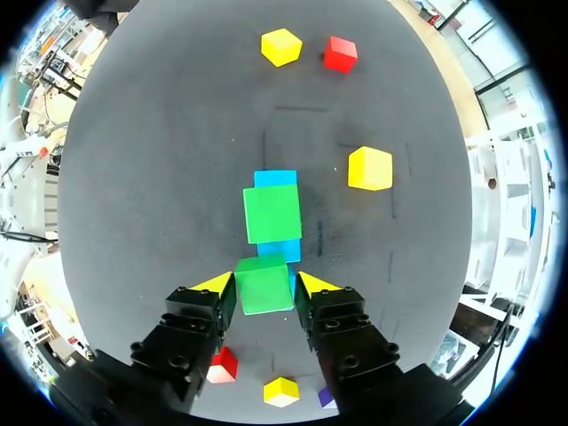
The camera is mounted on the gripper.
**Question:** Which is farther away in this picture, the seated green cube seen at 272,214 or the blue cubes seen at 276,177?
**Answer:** The blue cubes.

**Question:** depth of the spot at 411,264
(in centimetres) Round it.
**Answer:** 17 cm.

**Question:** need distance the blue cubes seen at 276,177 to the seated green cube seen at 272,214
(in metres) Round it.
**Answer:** 0.04 m.

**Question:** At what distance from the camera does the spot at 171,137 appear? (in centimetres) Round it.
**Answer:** 15 cm.

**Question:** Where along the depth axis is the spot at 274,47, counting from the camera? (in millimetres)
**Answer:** 133 mm.

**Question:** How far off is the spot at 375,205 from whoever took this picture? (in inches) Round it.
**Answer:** 6 in.

